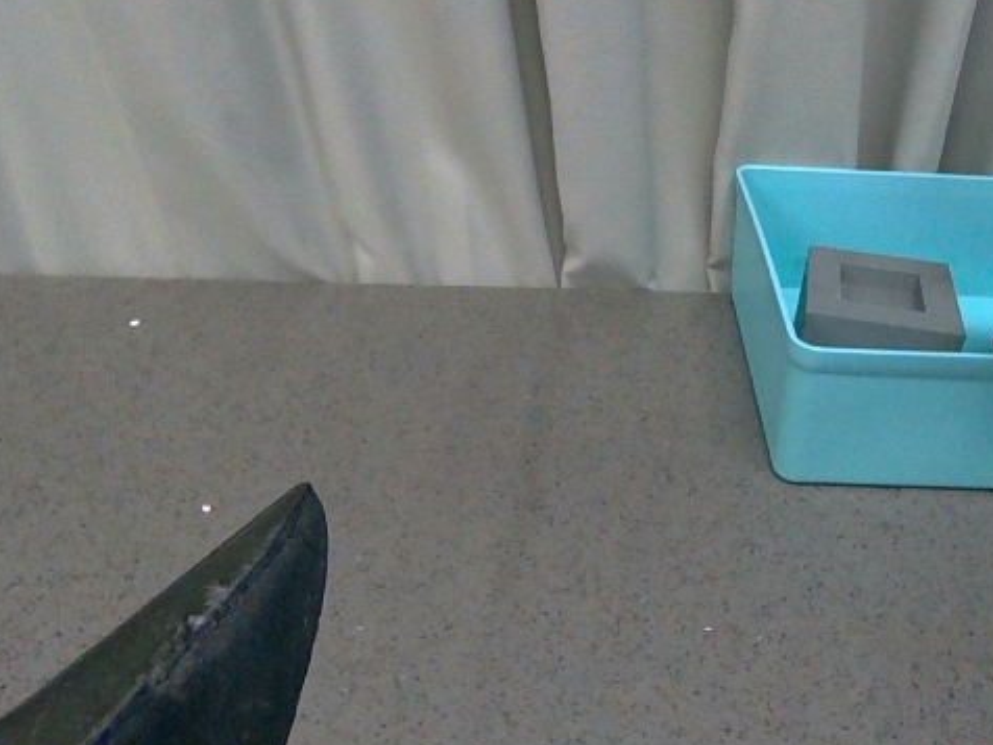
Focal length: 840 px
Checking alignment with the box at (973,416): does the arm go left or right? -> Right.
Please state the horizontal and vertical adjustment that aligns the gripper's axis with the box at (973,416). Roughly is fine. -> Right 201 millimetres, down 189 millimetres.
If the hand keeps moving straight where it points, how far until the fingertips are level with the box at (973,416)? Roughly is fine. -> 294 millimetres.
